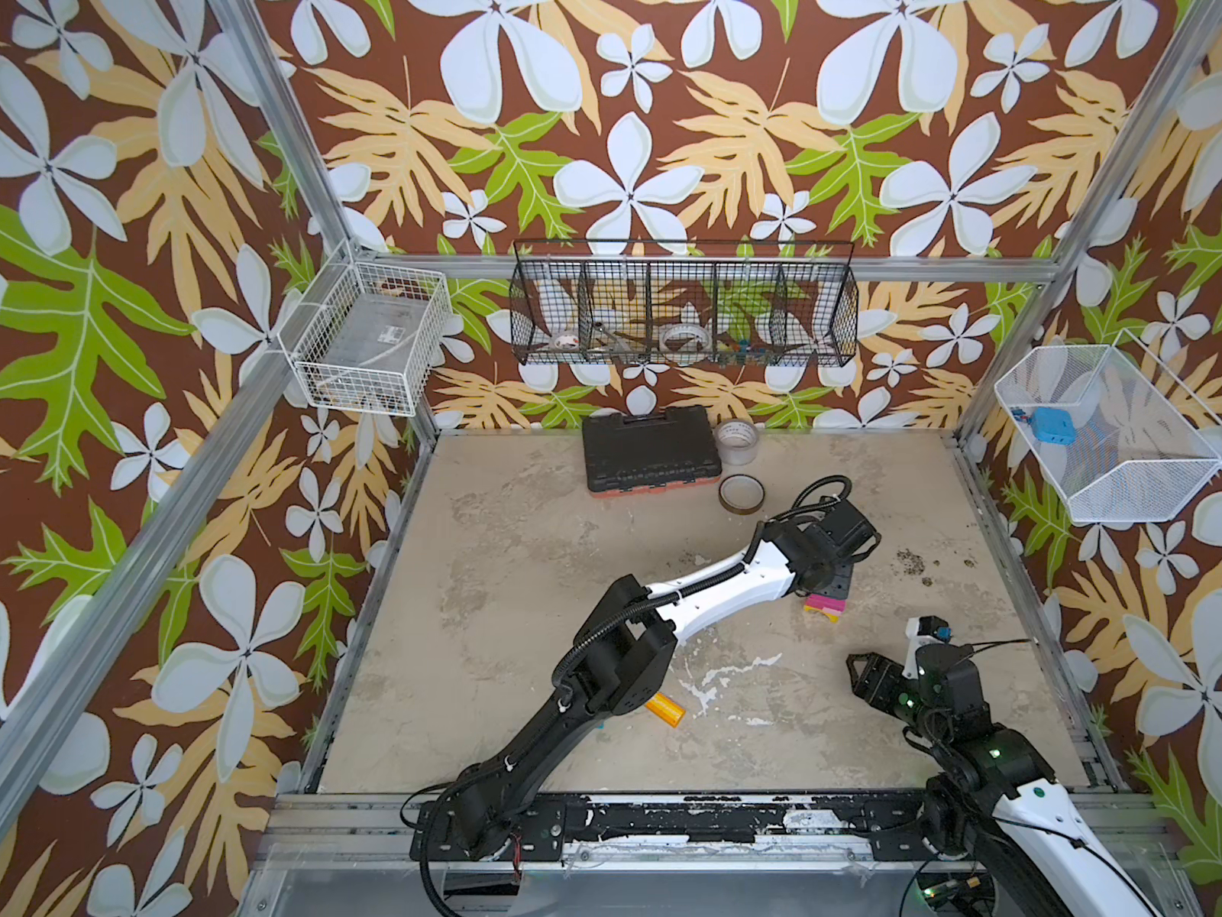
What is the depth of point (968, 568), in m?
1.02
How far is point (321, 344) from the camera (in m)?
0.83
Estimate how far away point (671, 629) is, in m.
0.56
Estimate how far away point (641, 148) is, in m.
0.81
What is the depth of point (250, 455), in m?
0.73
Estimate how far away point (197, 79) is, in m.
0.65
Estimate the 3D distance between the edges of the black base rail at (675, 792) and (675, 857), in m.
0.08
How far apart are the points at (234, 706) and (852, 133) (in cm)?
112.5
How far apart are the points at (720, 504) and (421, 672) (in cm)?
60.0
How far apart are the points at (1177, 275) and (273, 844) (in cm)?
141.7
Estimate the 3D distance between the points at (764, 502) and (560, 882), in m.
0.69
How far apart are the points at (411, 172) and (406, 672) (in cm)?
77.6
